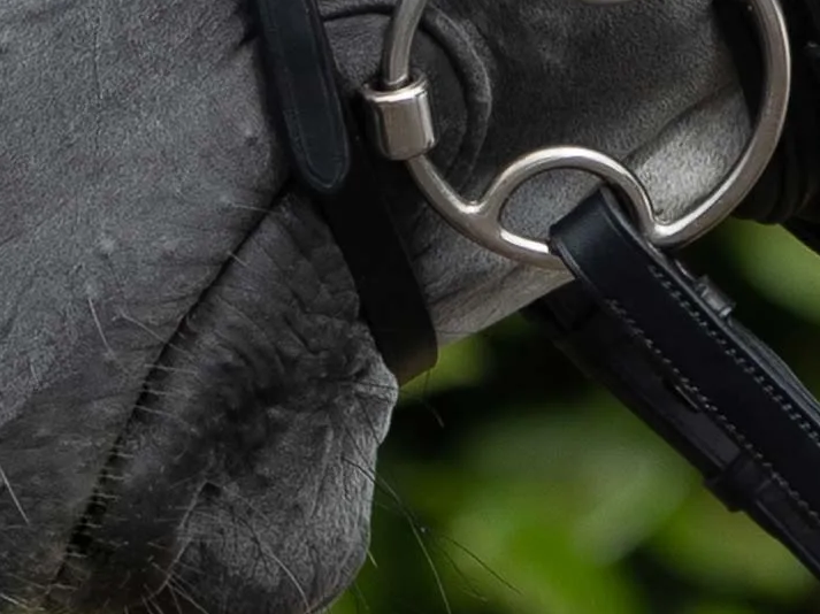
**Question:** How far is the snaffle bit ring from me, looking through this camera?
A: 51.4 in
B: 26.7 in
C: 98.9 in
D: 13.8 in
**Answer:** B

